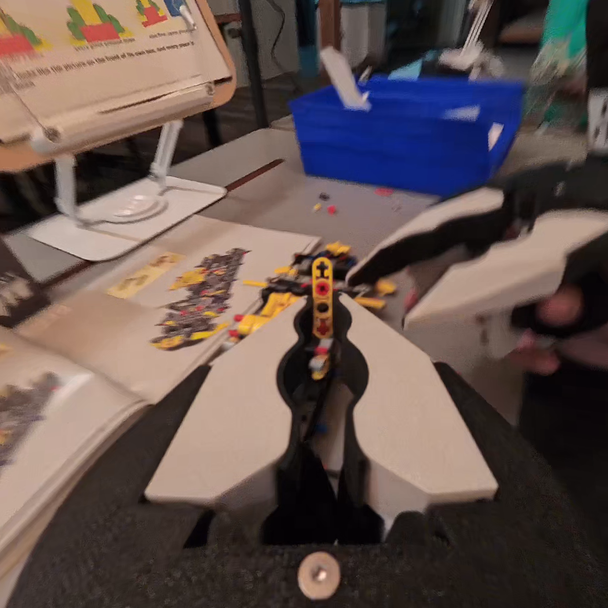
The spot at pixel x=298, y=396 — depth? 0.234m
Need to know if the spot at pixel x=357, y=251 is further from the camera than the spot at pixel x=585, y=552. Yes
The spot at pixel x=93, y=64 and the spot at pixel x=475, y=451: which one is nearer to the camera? The spot at pixel x=475, y=451
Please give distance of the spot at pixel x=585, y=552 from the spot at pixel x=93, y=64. 0.497m
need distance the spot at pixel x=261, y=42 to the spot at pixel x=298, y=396 5.895m
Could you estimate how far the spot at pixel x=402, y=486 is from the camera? 0.062m
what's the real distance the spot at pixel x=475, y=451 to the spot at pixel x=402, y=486 0.018m
